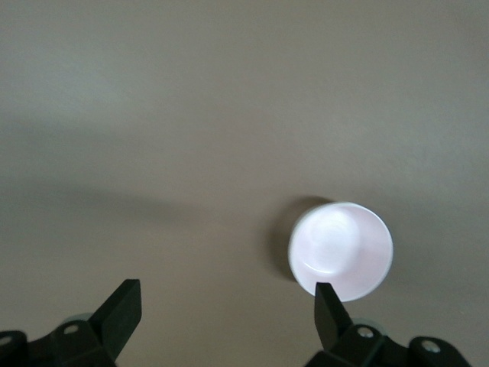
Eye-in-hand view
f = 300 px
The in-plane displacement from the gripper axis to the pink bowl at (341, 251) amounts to 0.131m right and 0.039m down.
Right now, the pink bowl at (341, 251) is 0.252m from the gripper tips.
